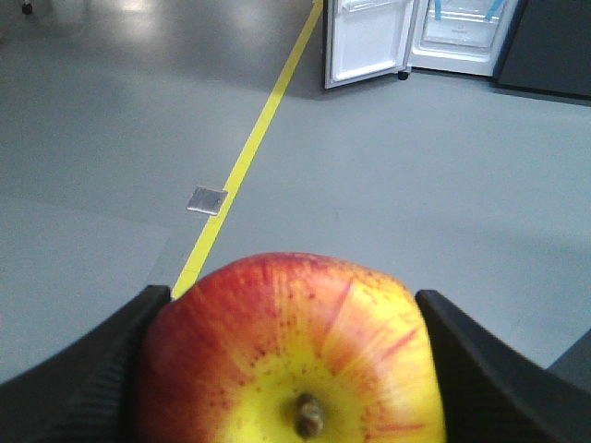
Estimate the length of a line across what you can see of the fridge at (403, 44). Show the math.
Real size ≈ 75.0 cm
Edge pixels: (324, 44), (502, 44)
Size in the image = 502 − 324 = 178 px
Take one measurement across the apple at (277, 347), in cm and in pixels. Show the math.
Real size ≈ 6.3 cm
Edge pixels: (141, 347), (429, 347)
Size in the image = 429 − 141 = 288 px
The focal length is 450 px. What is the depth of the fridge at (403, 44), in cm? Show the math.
Distance from the camera = focal length × real size / size in the image = 450 × 75.0 / 178 = 189.6 cm
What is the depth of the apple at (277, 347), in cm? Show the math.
Distance from the camera = focal length × real size / size in the image = 450 × 6.3 / 288 = 9.8 cm
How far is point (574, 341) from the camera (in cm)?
124.7
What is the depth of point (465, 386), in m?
0.087
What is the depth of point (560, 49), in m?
1.761
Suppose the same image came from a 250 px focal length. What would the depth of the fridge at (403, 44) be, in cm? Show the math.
Distance from the camera = focal length × real size / size in the image = 250 × 75.0 / 178 = 105.3 cm
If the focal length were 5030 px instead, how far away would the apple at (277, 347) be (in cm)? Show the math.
Distance from the camera = focal length × real size / size in the image = 5030 × 6.3 / 288 = 110.0 cm
